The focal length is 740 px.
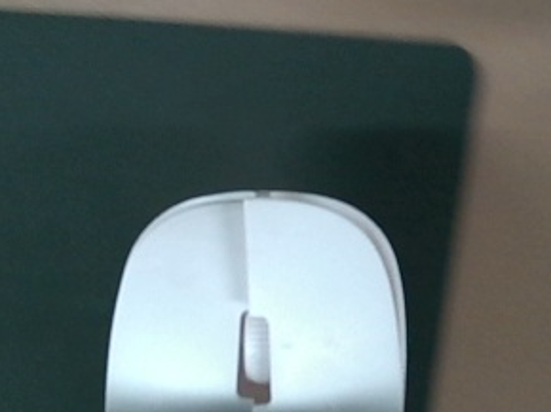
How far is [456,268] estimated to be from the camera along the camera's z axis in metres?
0.227

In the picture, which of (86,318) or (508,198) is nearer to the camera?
(508,198)

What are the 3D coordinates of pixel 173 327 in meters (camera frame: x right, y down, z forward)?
(-0.018, 0.022, 0.133)

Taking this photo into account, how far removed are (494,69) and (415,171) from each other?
0.037 m

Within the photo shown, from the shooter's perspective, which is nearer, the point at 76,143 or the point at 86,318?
the point at 76,143

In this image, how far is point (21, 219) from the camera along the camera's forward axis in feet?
0.775

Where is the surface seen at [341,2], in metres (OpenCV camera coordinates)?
(0.018, -0.056, 0.204)

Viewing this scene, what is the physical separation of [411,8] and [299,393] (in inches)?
4.65

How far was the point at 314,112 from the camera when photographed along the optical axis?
0.703ft

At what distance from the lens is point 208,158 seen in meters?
0.222

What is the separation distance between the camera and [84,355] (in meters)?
0.251

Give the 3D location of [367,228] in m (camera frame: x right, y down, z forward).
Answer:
(0.017, 0.004, 0.135)

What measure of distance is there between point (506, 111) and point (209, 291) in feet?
0.384

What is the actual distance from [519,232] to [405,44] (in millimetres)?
67

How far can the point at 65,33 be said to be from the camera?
0.215 m

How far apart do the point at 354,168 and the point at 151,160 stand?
0.201 ft

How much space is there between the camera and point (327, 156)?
0.218 metres

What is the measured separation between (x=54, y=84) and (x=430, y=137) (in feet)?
0.367

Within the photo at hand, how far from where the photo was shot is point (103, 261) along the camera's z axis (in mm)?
238

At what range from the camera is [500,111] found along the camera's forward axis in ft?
0.686
